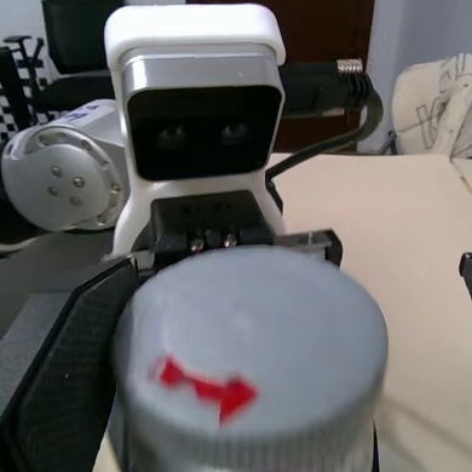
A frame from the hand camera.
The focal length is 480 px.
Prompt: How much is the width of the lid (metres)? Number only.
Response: 0.045

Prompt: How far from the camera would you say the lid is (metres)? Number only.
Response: 0.075

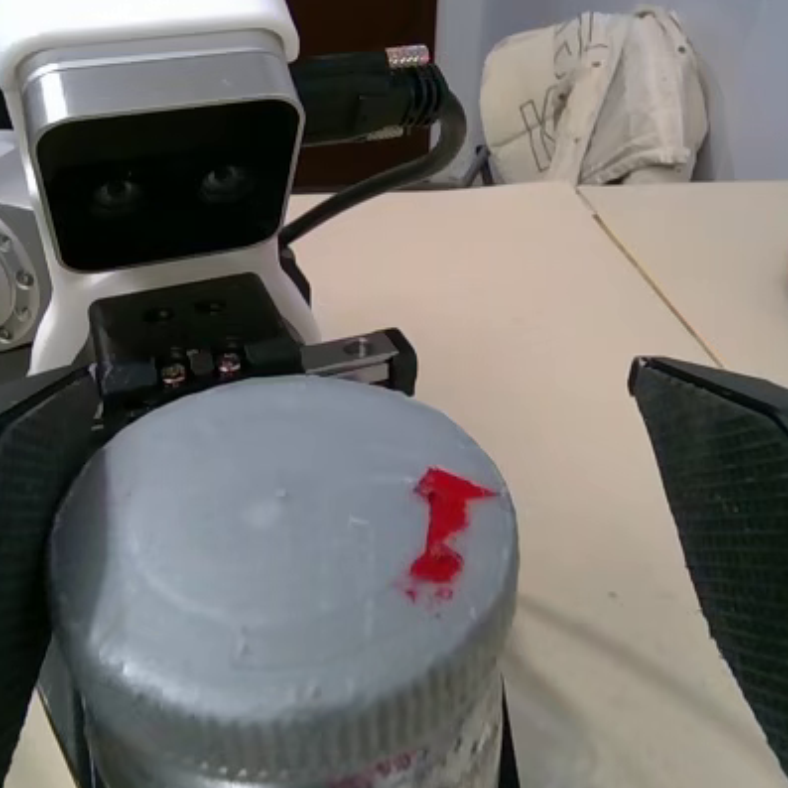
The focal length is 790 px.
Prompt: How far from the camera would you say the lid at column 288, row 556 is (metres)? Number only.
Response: 0.073

